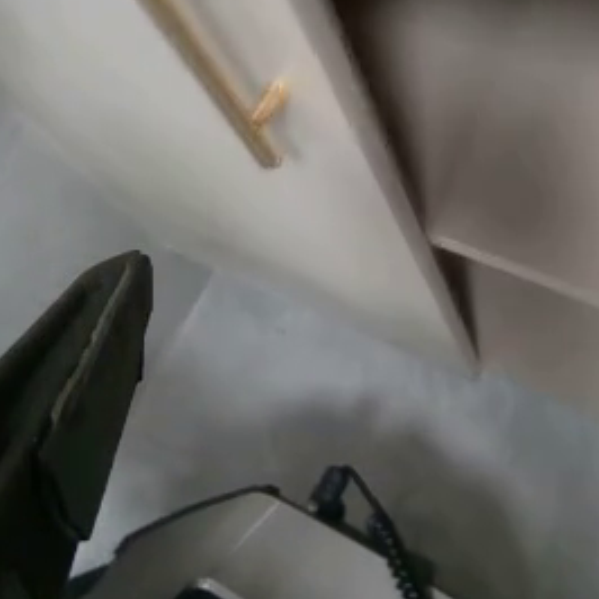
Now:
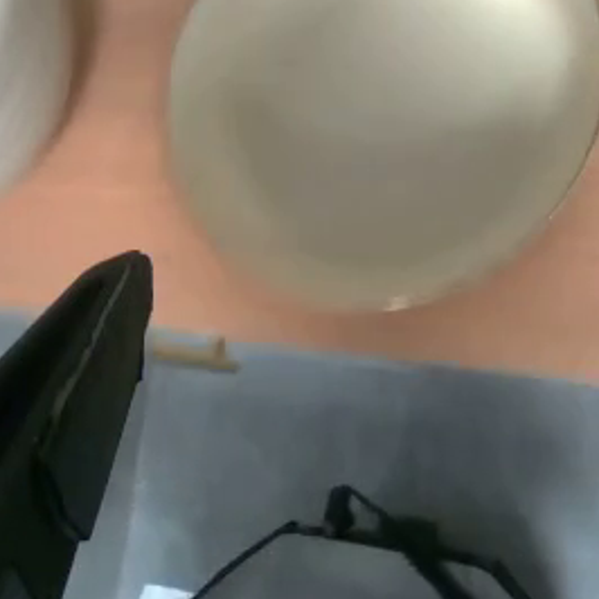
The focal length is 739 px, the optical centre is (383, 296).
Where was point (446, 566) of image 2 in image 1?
[433, 593]
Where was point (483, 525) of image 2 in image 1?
[485, 595]
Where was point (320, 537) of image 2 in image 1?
[298, 510]
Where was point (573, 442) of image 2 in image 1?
out of view
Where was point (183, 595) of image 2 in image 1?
hidden
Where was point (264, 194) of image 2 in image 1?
out of view
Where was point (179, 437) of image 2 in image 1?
[191, 386]
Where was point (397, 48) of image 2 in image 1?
out of view
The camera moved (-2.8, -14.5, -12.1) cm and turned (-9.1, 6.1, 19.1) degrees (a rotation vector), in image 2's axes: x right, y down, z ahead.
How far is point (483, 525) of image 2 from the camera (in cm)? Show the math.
Same point in image 1: (485, 595)
Lens distortion: small
Corrected for the turn = (485, 595) rotated by (9.1, -6.1, -19.1) degrees = (472, 431)
Disparity in y = 431 - 525 = -94 px
Pixels from centre = 431 - 296 = 135 px
Depth = (focal length · move down - pixels from centre · move ahead) / disparity = (739 · (-14.5) - 135 · (-12.1)) / (-94) = (-10715.5 - (-1633.5)) / (-94) = -9082 / (-94) = 96.6 cm
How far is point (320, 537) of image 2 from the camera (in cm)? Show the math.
Same point in image 1: (298, 510)
Lens distortion: small
Corrected for the turn = (298, 510) rotated by (9.1, -6.1, -19.1) degrees = (277, 420)
Disparity in y = 420 - 537 = -117 px
Pixels from centre = 420 - 296 = 124 px
Depth = (focal length · move down - pixels from centre · move ahead) / disparity = (739 · (-14.5) - 124 · (-12.1)) / (-117) = (-10715.5 - (-1500.4)) / (-117) = -9215.1 / (-117) = 78.8 cm
